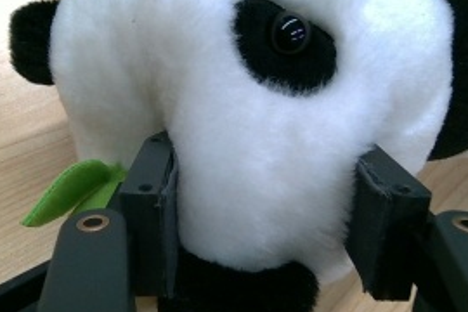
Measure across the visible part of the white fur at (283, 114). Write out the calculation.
Physical size ~ 10.2 cm
Edge pixels: (68, 114), (442, 114)
Size in the image = 442 - 68 = 374 px
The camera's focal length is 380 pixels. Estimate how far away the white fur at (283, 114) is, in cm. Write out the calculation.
Depth = focal length * physical size / size in the image = 380 * 10.2 / 374 = 10.4 cm
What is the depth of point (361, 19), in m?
0.084
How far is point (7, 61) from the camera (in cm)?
18.9
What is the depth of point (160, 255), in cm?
7.4
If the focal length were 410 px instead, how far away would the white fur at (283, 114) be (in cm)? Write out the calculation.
Depth = focal length * physical size / size in the image = 410 * 10.2 / 374 = 11.2 cm
